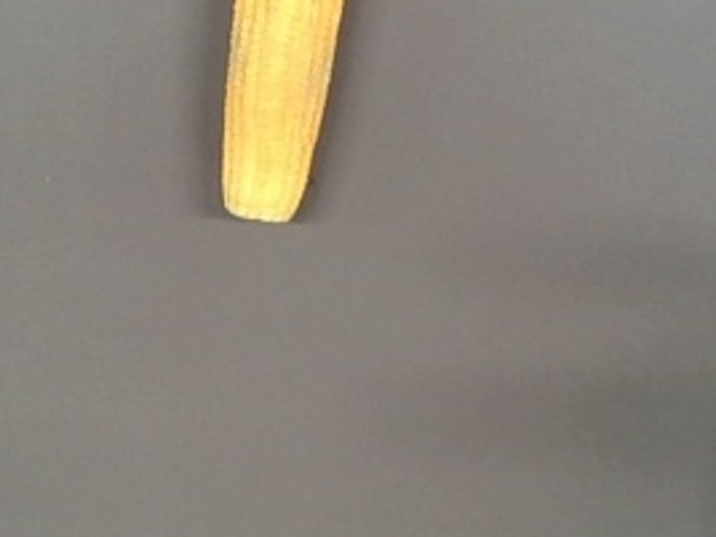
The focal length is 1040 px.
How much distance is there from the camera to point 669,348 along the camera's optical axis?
0.569m

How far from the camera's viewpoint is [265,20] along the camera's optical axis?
0.472m

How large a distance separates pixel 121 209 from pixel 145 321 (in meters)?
0.062

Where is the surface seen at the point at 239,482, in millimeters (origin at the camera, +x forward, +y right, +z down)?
(577, -66, 118)

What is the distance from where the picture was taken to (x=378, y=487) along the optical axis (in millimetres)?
582

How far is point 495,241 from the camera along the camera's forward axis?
1.800 ft

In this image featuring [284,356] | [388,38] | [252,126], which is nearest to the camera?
[252,126]

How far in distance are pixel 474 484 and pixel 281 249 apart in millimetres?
173

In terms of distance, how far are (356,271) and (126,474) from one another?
0.171 metres

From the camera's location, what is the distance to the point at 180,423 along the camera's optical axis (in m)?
0.567

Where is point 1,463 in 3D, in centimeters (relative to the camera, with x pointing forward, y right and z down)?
(56.8, -19.6, 10.7)

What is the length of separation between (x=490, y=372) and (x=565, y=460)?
6.9cm

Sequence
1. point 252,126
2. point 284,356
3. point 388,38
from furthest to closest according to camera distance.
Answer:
point 284,356, point 388,38, point 252,126

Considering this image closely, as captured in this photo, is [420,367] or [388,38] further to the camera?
[420,367]

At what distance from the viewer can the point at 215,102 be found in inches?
20.57

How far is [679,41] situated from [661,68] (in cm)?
1.6

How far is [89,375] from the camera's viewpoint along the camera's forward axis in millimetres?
557

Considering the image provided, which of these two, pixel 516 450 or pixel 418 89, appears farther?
pixel 516 450

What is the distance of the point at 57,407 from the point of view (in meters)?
0.561

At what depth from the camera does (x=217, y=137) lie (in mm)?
527

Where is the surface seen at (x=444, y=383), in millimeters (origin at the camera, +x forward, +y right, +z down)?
(568, 47, 62)

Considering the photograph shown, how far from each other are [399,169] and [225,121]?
0.313ft
